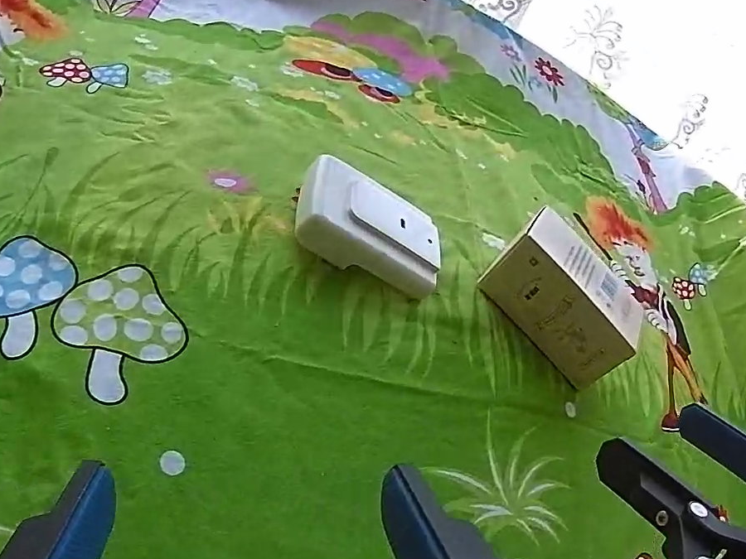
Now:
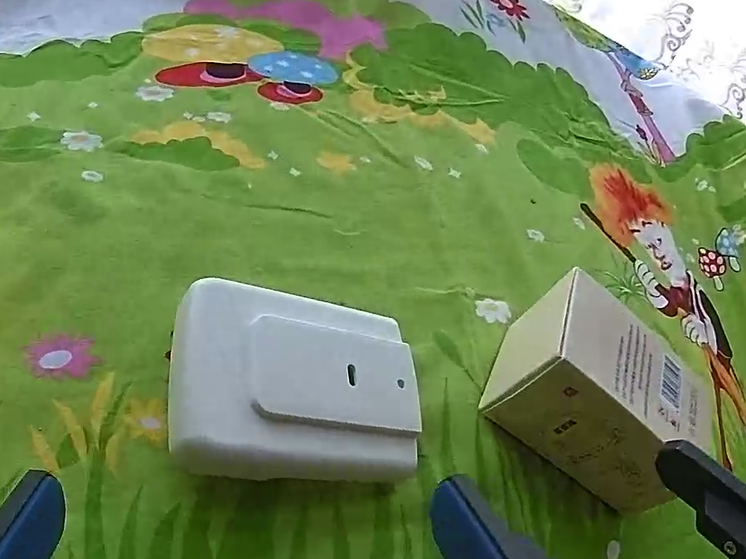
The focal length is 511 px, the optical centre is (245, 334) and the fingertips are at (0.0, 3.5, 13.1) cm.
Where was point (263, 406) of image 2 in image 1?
[355, 213]
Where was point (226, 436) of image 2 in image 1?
[332, 219]
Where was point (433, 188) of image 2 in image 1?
[465, 168]
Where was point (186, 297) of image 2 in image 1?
[315, 161]
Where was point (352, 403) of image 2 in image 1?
[402, 236]
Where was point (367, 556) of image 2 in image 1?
[400, 332]
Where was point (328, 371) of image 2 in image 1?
[390, 216]
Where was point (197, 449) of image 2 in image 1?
[314, 222]
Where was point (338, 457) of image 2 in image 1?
[391, 257]
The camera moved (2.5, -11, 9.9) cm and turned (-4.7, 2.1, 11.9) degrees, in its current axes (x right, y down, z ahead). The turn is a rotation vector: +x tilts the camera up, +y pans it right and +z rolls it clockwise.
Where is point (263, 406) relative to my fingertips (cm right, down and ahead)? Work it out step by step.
Same point in image 1: (355, 213)
Lens distortion: small
With the camera's turn undone = (355, 213) rotated by (4.7, -2.1, -11.9) degrees = (306, 150)
Parallax in y = 150 - 406 = -256 px
Pixels from centre = 150 - 334 = -184 px
Depth = (focal length · move down - pixels from centre · move ahead) / parallax = (511 · (-11) - (-184) · 9.9) / (-256) = (-5621 - (-1821.6)) / (-256) = -3799.4 / (-256) = 14.8 cm
Right of the camera = (x - centre x) · depth / focal length = (263 - 245) · 14.8 / 511 = 0.5 cm
Down from the camera = (y - centre y) · depth / focal length = (406 - 334) · 14.8 / 511 = 2.1 cm
Offset = (right, down, depth) - fingertips = (0.5, 2.1, 14.8) - (0.0, 3.5, 13.1) = (0.5, -1.4, 1.7) cm
If I closed now, would that point be between the fingertips? no
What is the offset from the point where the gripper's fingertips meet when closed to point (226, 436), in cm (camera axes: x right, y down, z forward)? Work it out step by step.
Same point in image 1: (332, 219)
Lens distortion: small
With the camera's turn undone = (332, 219) rotated by (4.7, -2.1, -11.9) degrees = (284, 161)
Parallax in y = 161 - 436 = -275 px
Pixels from centre = 161 - 334 = -173 px
Depth = (focal length · move down - pixels from centre · move ahead) / parallax = (511 · (-11) - (-173) · 9.9) / (-275) = (-5621 - (-1712.7)) / (-275) = -3908.3 / (-275) = 14.2 cm
Right of the camera = (x - centre x) · depth / focal length = (226 - 245) · 14.2 / 511 = -0.5 cm
Down from the camera = (y - centre y) · depth / focal length = (436 - 334) · 14.2 / 511 = 2.8 cm
Offset = (right, down, depth) - fingertips = (-0.5, 2.8, 14.2) - (0.0, 3.5, 13.1) = (-0.5, -0.7, 1.1) cm
If I closed now, would that point be between the fingertips? maybe
